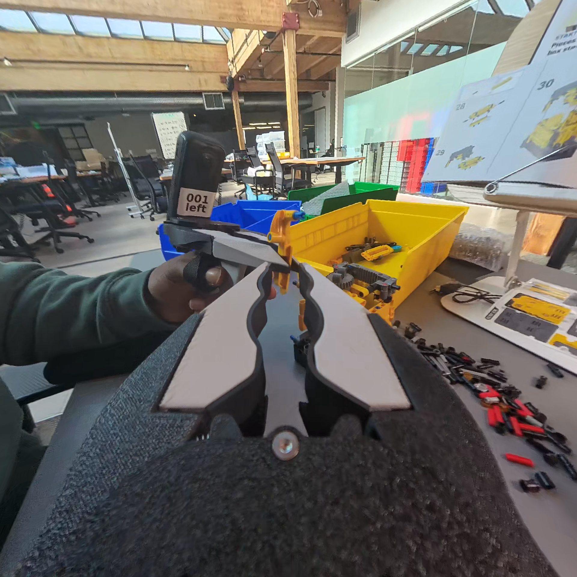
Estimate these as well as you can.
- What's the depth of point x=442, y=181 in this frame in metres? Just the number.
= 0.35
- Depth of point x=10, y=139 from the viewer in metres? Just the number.
= 4.88
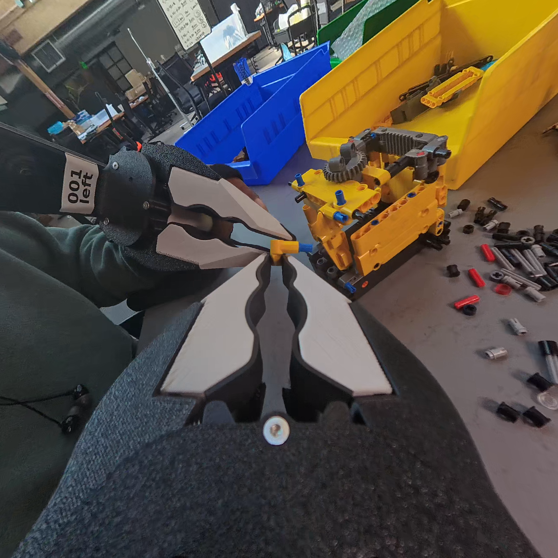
- What's the depth of point x=36, y=215 in this frame in metres? Just the number.
= 2.53
- Depth of point x=122, y=196 from the viewer in metres? Just the number.
= 0.18
